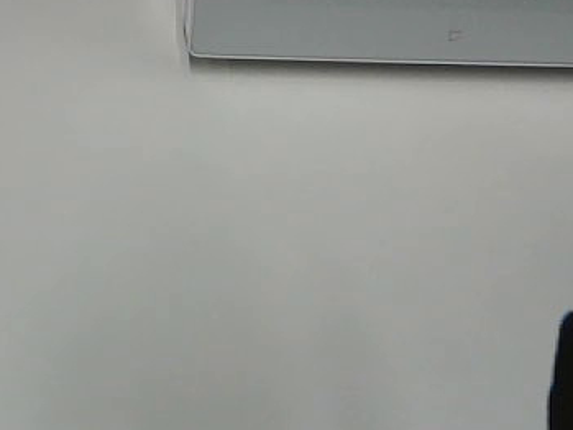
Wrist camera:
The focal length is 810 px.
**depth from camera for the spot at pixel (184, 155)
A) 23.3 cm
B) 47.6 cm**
B) 47.6 cm

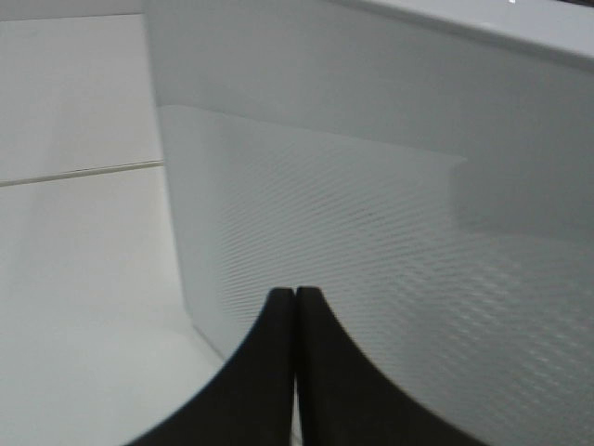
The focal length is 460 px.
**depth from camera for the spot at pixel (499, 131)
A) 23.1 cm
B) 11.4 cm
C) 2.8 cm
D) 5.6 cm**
B) 11.4 cm

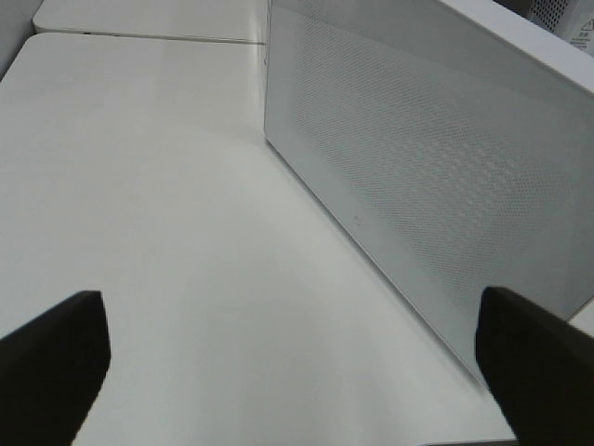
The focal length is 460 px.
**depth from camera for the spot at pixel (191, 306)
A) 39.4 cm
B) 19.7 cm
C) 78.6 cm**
A) 39.4 cm

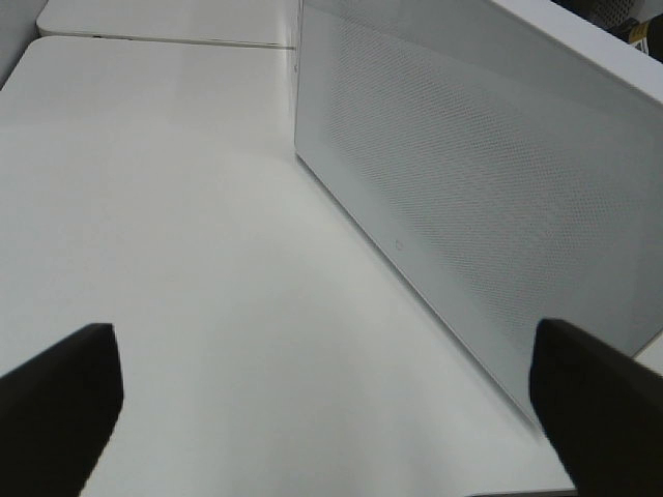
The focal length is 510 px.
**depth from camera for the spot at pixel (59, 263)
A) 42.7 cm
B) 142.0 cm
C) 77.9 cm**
A) 42.7 cm

